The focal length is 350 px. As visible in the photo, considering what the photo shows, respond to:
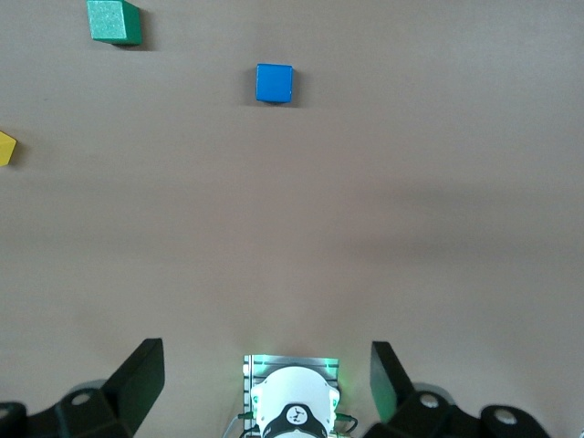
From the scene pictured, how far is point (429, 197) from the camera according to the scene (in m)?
0.610

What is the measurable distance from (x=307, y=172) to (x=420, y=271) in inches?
11.13

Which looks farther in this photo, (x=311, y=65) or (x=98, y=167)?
(x=98, y=167)

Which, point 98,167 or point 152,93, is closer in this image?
point 152,93

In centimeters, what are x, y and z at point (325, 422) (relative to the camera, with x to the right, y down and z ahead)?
(5.7, 37.4, 65.0)

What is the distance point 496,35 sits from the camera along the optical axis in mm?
523

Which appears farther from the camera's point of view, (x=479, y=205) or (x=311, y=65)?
(x=479, y=205)

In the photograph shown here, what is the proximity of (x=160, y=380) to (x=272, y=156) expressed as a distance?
1.545ft

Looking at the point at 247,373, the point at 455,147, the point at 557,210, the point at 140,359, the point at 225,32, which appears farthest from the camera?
the point at 247,373

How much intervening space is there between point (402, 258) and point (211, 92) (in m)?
0.438

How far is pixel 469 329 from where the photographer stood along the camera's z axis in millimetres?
705

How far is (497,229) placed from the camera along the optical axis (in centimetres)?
63.0

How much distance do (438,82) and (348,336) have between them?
1.609 ft

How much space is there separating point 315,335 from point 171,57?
0.559 m

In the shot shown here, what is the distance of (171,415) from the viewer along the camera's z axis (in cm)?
78.4

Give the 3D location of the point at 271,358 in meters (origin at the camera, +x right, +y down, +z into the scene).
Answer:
(-0.047, 0.285, 0.729)

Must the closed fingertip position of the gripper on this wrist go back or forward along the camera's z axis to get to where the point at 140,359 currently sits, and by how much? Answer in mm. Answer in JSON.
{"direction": "back", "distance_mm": 34}

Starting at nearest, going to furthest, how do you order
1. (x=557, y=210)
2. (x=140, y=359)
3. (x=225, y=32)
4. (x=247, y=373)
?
1. (x=140, y=359)
2. (x=225, y=32)
3. (x=557, y=210)
4. (x=247, y=373)

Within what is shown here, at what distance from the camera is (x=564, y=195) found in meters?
0.608

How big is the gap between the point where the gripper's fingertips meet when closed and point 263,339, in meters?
0.580

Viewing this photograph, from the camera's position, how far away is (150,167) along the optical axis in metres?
0.591

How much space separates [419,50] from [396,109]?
0.089 meters

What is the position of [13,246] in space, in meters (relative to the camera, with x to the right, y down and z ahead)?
(-0.516, 0.049, 0.642)

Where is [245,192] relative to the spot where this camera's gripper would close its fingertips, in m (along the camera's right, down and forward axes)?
(-0.074, -0.108, 0.443)

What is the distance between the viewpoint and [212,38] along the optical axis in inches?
20.66

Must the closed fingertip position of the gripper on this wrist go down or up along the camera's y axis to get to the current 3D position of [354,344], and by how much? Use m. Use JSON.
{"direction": "down", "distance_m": 0.193}

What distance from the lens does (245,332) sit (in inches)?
27.83
